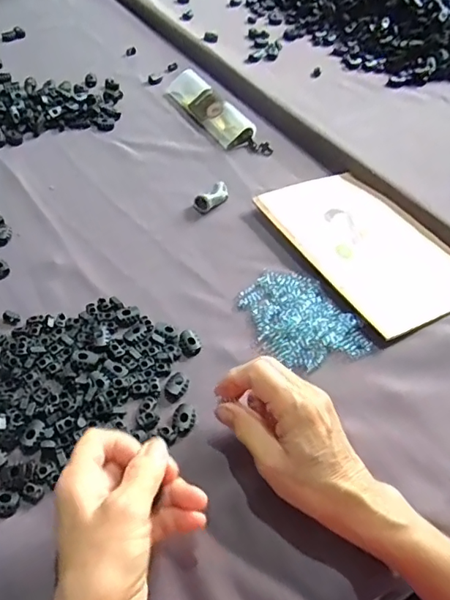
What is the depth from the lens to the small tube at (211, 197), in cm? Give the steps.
Opposite edges: (193, 208), (227, 186)
Real span parallel to the image plane ≈ 4.3 cm
Span in the image = √((227 − 193)² + (208 − 186)²) = 40 px
Focal length ≈ 500 px
Distance = focal length × real span ÷ span in the image = 500 × 4.3 ÷ 40 = 53.8 cm
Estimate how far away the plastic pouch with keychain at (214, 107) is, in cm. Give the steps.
Opposite edges: (174, 79), (245, 143)
Real span parallel to the image plane ≈ 12.6 cm
Span in the image = √((245 − 174)² + (143 − 79)²) = 96 px
Distance = focal length × real span ÷ span in the image = 500 × 12.6 ÷ 96 = 65.6 cm
